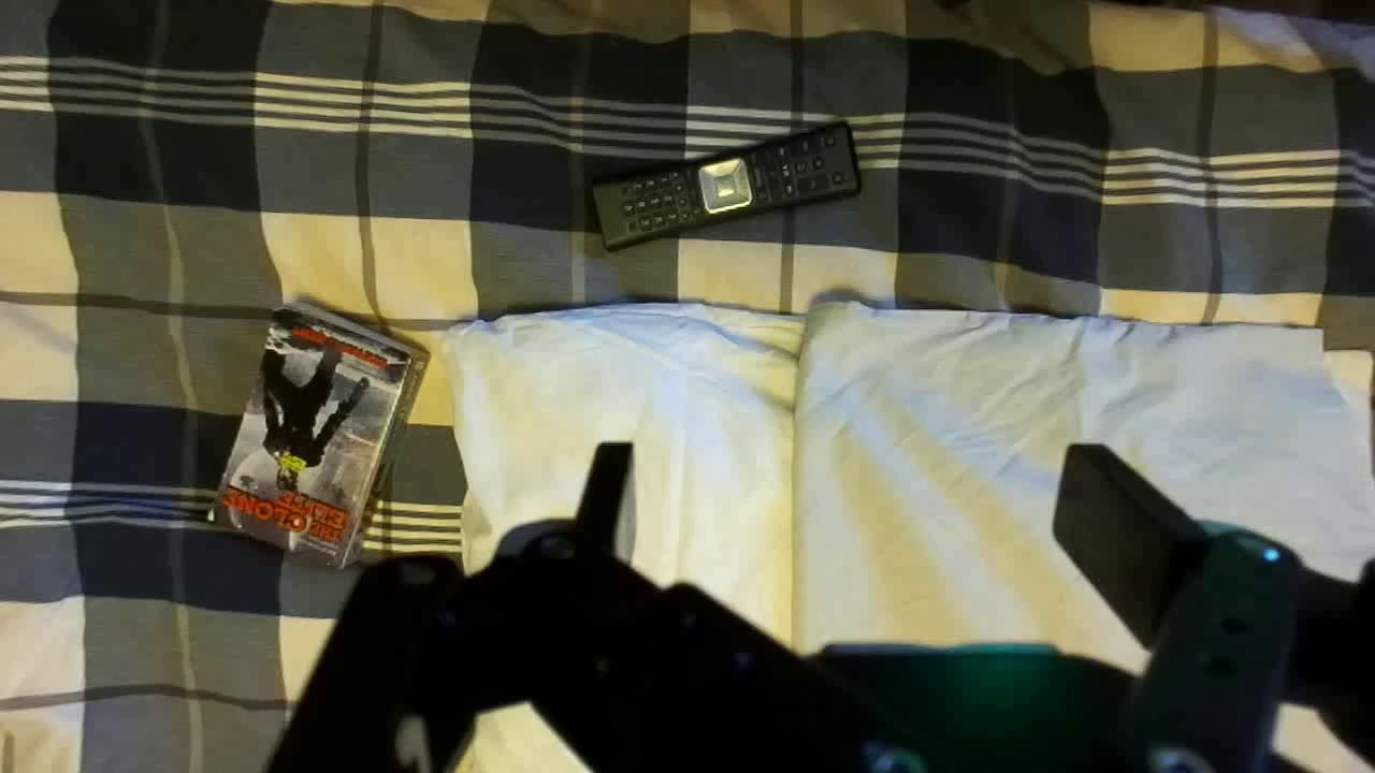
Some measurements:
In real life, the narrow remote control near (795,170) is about 185 mm long.
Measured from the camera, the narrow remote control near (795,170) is 553 mm away.
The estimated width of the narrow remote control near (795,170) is 44 mm.
